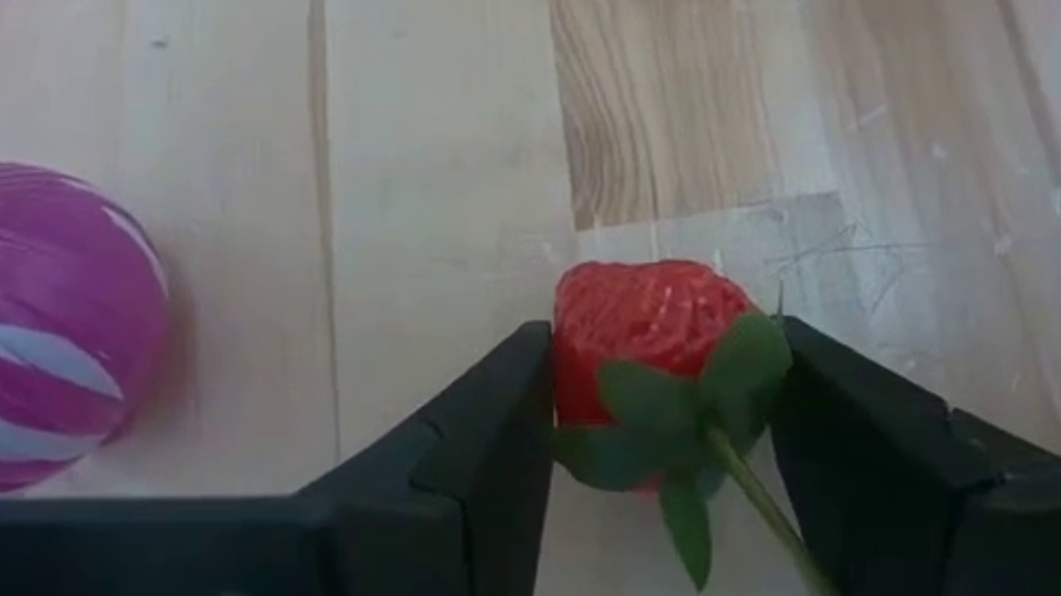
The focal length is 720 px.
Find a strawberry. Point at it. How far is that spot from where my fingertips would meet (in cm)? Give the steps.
Where the fingertips would meet: pixel (662, 346), depth ≈ 10.9 cm
Strawberry: pixel (645, 314), depth ≈ 9.1 cm
Ahead = object depth - fingertip depth = 9.1 - 10.9 = -1.8 cm
Right of the fingertips ≈ -0.4 cm
Down from the fingertips ≈ -0.7 cm
Straight-line distance = sqrt(ahead^2 + right^2 + down^2) = sqrt((-1.8)^2 + (-0.4)^2 + (-0.7)^2) = 2.0 cm
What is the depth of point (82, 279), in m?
0.098
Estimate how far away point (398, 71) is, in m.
0.133
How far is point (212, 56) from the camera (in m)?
0.140
